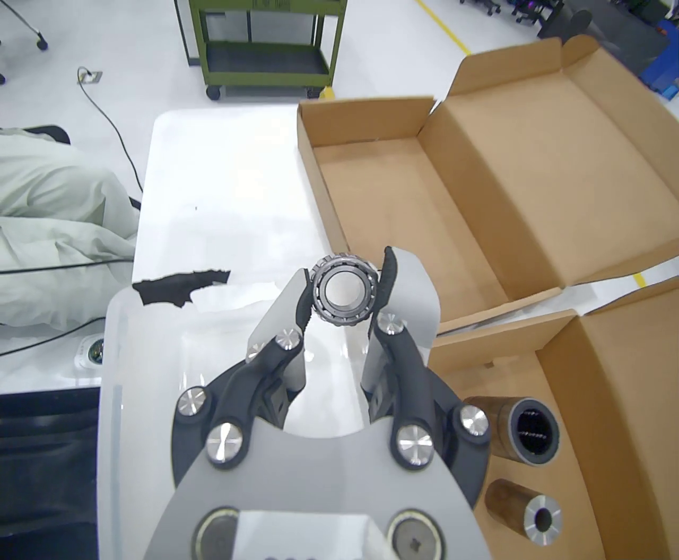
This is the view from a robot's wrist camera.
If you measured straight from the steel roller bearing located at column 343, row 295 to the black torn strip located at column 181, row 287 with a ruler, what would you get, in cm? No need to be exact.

13 cm.

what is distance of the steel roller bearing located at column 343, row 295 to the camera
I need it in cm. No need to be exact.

13 cm.

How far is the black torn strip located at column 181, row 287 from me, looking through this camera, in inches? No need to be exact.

7 in.

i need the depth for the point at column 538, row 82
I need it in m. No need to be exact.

0.34 m.

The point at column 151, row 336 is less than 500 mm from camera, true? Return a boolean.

True

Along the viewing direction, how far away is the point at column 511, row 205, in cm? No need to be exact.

29 cm.

